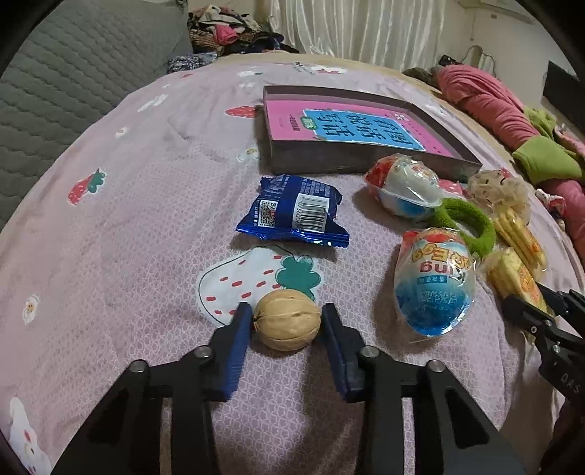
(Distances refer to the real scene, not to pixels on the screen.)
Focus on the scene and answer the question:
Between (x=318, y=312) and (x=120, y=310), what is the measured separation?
0.120m

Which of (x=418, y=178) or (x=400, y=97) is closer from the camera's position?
(x=418, y=178)

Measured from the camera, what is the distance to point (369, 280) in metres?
0.137

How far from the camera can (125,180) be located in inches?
7.29

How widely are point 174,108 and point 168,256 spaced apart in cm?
33.9

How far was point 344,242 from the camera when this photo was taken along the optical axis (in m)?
0.141

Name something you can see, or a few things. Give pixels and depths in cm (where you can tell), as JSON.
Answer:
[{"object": "blue snack packet", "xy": [293, 212], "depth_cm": 14.1}, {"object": "grey quilted headboard", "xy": [55, 91]}, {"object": "tan walnut", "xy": [288, 319], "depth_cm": 10.2}]

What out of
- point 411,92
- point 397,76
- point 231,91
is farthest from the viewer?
point 397,76

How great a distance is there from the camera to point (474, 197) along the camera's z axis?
0.649 feet

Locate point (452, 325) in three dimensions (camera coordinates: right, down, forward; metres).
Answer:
(0.089, 0.041, 0.094)

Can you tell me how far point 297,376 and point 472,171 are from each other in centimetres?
32.9

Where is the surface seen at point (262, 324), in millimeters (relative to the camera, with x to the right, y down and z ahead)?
(-13, 36, 104)

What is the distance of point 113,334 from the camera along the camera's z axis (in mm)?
99

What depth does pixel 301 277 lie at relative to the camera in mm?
136

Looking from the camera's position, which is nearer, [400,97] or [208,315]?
[208,315]

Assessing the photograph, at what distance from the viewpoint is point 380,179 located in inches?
6.59

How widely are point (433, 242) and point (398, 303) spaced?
39mm

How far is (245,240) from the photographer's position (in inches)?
5.91
